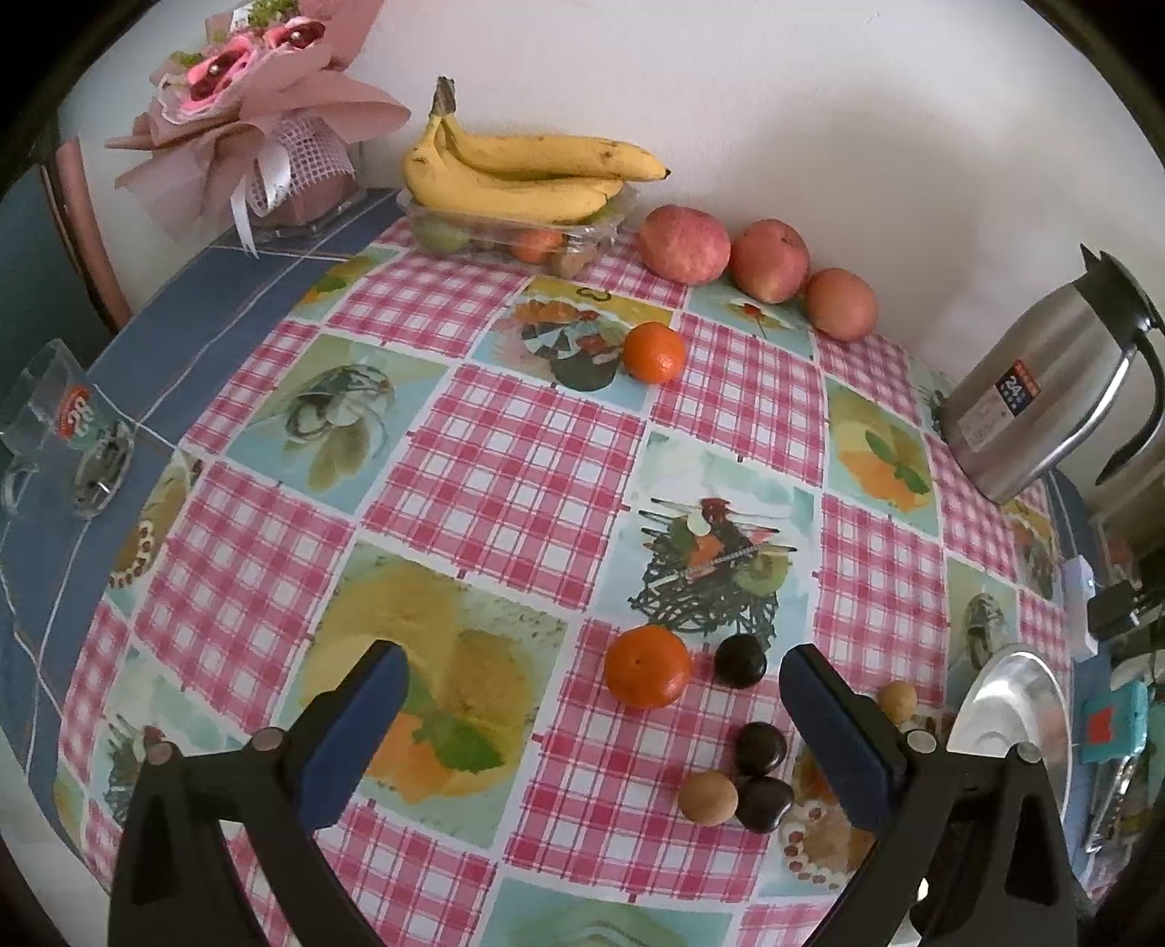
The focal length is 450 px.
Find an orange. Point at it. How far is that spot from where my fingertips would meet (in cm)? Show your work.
Where the fingertips would meet: pixel (589, 630), depth ~ 13.1 cm
Orange: pixel (649, 662), depth ~ 17.4 cm
Forward = object depth - fingertip depth = 17.4 - 13.1 = 4.3 cm
Right of the fingertips ~ 2.4 cm
Down from the fingertips ~ 2.6 cm
Distance = sqrt(forward**2 + right**2 + down**2) = sqrt(4.3**2 + 2.4**2 + 2.6**2) = 5.6 cm
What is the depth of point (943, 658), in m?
0.223
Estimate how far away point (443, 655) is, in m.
0.189
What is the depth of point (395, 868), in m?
0.137
